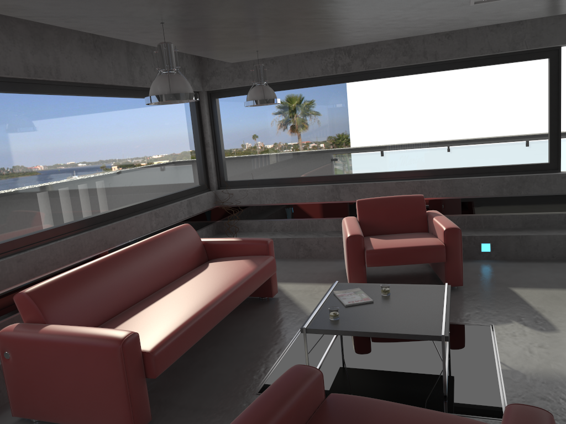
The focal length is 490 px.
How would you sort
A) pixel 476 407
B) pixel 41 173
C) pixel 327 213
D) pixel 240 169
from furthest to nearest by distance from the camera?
pixel 240 169
pixel 327 213
pixel 41 173
pixel 476 407

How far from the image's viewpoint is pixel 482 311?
177 inches

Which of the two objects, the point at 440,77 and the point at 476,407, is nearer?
the point at 476,407

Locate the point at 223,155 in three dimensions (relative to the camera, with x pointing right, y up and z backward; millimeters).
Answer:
(-922, 862, -7532)

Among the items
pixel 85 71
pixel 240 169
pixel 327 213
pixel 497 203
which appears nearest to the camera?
pixel 85 71

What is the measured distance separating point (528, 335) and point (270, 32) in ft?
10.9

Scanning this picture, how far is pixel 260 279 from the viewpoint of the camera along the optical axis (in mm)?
4731

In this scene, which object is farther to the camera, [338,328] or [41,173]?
[41,173]

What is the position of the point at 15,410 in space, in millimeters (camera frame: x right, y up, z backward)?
(-1821, -1351, -3333)

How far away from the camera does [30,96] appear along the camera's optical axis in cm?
450

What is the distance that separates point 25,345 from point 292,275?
11.2ft

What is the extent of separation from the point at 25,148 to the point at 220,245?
210cm

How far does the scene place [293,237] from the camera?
6.82 m

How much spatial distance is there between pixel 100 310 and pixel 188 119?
3.93 m

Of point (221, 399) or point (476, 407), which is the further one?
point (221, 399)

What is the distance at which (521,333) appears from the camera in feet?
13.0

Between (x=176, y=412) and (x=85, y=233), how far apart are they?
2.33 metres

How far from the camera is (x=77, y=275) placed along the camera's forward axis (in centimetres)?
376

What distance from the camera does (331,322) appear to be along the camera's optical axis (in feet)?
11.5

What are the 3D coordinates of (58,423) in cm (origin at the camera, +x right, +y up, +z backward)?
(-151, -143, -331)

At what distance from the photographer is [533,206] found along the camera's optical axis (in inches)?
239

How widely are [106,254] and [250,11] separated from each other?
304 centimetres

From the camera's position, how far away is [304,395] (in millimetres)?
2208
